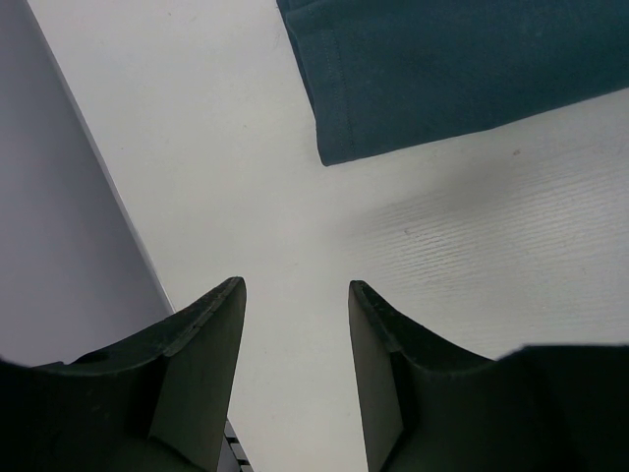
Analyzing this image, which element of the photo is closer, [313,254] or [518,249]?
[518,249]

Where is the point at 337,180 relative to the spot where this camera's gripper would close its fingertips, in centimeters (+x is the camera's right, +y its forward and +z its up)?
(2.3, 9.7, 5.6)

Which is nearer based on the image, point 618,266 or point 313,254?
point 618,266

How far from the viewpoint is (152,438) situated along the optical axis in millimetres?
66

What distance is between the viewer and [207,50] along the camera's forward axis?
0.824ft

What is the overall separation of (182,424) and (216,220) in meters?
0.227

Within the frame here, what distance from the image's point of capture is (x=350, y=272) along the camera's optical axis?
0.869 feet

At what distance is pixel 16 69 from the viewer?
1.070 feet

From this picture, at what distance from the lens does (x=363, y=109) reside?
0.219 meters

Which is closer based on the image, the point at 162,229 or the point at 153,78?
the point at 153,78

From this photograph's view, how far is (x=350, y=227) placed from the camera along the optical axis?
0.832ft

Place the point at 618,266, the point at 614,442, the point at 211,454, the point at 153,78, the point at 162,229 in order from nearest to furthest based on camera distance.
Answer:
1. the point at 614,442
2. the point at 211,454
3. the point at 618,266
4. the point at 153,78
5. the point at 162,229

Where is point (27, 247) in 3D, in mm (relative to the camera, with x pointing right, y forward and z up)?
(-229, 307, -4)

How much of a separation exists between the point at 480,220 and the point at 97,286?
12.70 inches

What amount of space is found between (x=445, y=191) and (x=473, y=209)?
1.9cm

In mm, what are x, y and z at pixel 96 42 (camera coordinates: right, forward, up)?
(-160, 284, 149)

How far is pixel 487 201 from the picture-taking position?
0.215 metres

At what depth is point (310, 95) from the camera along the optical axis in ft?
0.762

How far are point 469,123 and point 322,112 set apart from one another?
0.082 m

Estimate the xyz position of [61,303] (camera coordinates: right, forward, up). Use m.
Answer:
(-0.210, 0.320, -0.052)

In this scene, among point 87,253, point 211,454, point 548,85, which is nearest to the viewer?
point 211,454

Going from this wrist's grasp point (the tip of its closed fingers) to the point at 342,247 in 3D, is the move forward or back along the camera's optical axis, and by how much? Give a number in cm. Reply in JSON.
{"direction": "forward", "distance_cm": 11.1}

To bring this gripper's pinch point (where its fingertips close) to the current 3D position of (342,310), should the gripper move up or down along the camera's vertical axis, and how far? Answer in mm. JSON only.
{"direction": "down", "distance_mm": 32}

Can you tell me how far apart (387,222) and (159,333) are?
0.178m

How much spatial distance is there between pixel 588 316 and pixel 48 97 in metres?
0.437

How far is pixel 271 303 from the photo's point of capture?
301 mm

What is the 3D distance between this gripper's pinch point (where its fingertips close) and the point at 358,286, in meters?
0.028
